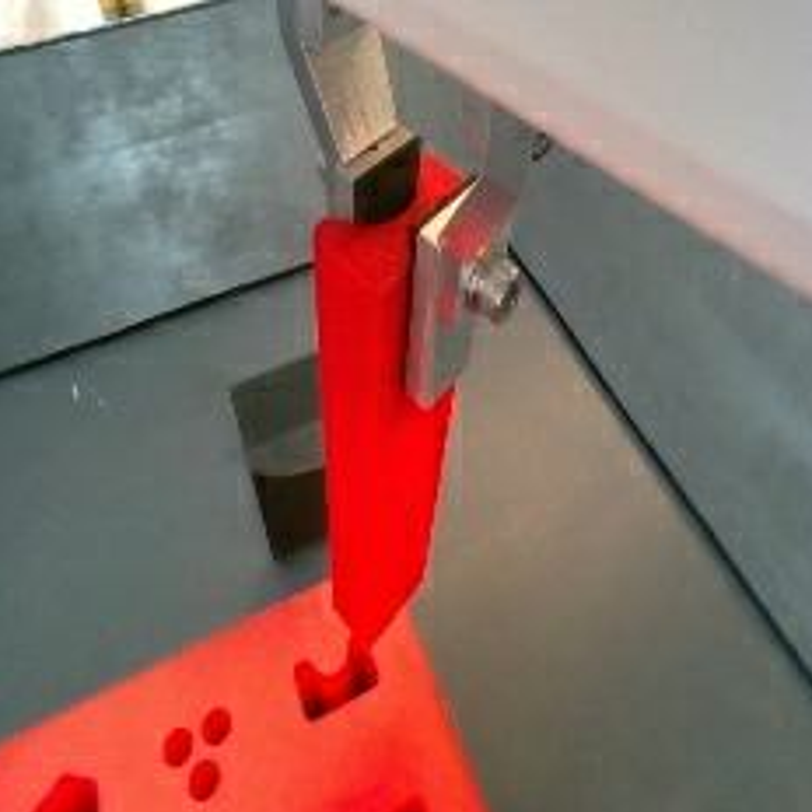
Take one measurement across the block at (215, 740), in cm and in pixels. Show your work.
Physical size ≈ 22.9 cm
Edge pixels: (8, 740), (453, 740)
Apparent size = 453 - 8 = 445 px
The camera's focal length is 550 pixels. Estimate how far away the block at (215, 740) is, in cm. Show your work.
Depth = focal length * physical size / apparent size = 550 * 22.9 / 445 = 28.3 cm
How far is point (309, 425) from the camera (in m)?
0.437
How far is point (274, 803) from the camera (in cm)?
26.2
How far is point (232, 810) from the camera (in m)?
0.262
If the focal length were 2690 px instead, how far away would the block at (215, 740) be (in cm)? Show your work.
Depth = focal length * physical size / apparent size = 2690 * 22.9 / 445 = 138.4 cm
